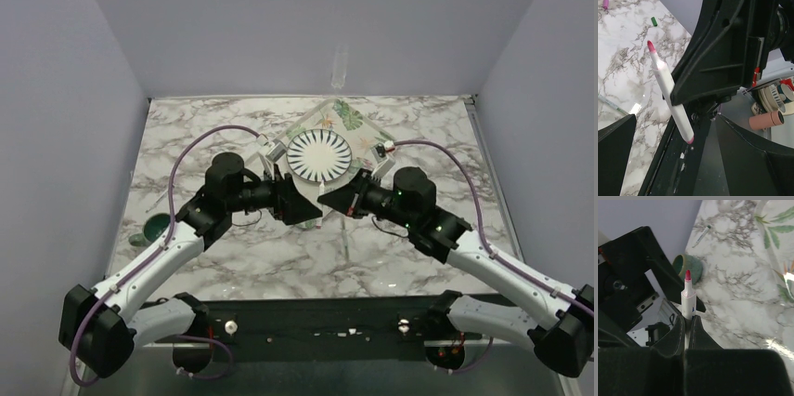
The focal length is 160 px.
the green pen located at [600, 98] left/right from fingers = Left by 17 cm.
the pink cap located at [605, 3] L/R = Left.
